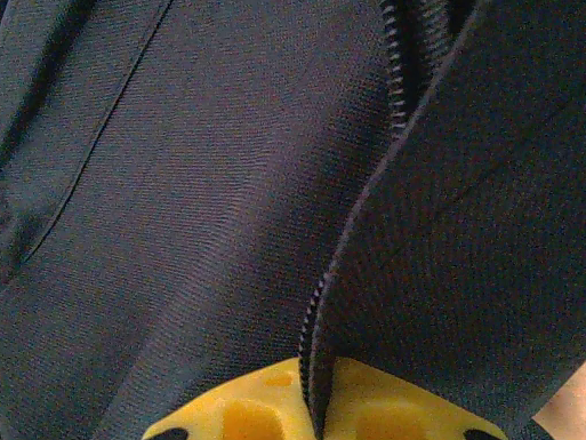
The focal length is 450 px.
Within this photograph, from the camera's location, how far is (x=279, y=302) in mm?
122

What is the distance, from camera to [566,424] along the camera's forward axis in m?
0.155

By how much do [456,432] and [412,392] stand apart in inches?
0.48

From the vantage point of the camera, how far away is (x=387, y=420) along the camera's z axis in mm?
71

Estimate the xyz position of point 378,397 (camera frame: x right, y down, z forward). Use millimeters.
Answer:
(14, 29, 73)

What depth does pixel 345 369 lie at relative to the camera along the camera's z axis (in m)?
0.083

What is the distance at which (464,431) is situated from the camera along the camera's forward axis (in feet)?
0.204

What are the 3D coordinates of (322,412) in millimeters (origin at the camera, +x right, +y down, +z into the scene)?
(5, 29, 67)

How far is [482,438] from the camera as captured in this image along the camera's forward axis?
61 millimetres

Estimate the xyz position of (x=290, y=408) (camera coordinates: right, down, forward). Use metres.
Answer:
(0.000, 0.030, 0.071)

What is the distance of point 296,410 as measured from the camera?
2.75 inches

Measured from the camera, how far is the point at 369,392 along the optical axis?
0.243ft

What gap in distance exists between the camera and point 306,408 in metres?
0.071
